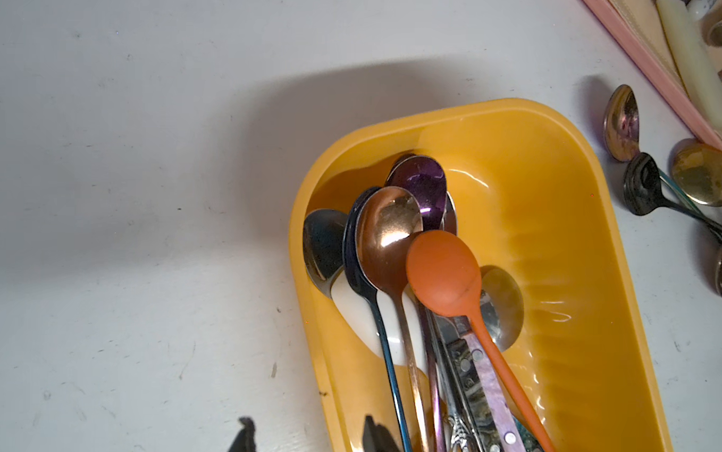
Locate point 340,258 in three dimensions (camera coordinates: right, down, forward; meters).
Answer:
(-0.012, 0.016, 0.191)

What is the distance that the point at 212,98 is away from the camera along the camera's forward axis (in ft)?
0.66

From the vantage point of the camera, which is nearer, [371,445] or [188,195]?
[371,445]

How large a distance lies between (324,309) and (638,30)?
0.30 meters

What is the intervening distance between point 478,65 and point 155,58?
0.21 metres

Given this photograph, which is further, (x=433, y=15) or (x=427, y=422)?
(x=433, y=15)

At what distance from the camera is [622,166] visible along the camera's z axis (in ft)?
0.97

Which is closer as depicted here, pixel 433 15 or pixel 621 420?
pixel 621 420

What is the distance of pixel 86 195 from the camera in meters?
0.17

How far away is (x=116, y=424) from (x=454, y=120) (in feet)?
0.73

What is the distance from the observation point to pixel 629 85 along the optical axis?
30.4 centimetres

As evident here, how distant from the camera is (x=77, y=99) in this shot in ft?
0.58

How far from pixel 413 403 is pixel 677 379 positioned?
21.3 centimetres

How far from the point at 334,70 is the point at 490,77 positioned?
0.11 meters

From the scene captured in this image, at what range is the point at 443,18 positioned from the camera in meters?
0.26

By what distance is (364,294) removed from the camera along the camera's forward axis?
0.635ft

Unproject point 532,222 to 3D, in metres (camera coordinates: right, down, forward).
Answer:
(0.103, -0.002, 0.237)

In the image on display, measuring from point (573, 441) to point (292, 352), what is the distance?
0.593 feet

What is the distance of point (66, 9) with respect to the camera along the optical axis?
17.9 cm

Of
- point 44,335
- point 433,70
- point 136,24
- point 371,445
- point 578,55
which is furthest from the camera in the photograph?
point 578,55

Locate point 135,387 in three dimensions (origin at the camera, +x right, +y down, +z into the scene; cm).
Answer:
(-12.1, 8.1, 17.3)

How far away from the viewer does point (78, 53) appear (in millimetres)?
179

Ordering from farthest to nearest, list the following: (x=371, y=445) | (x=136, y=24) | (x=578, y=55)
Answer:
(x=578, y=55) > (x=136, y=24) > (x=371, y=445)
